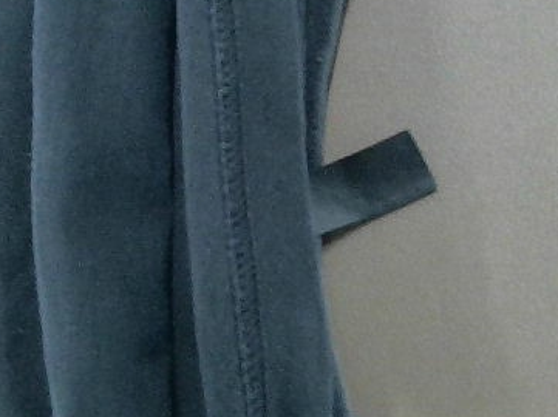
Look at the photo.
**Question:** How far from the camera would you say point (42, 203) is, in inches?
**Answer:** Close to 6.6 in.

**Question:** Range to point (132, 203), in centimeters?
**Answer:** Estimated at 16.9 cm.

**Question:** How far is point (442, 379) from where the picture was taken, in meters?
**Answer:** Estimated at 0.168 m.

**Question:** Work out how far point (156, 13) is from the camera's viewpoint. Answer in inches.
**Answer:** 6.8 in.

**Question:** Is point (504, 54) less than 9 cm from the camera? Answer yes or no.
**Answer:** No

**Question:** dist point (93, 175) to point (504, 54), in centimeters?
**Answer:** I'd say 9.9 cm.

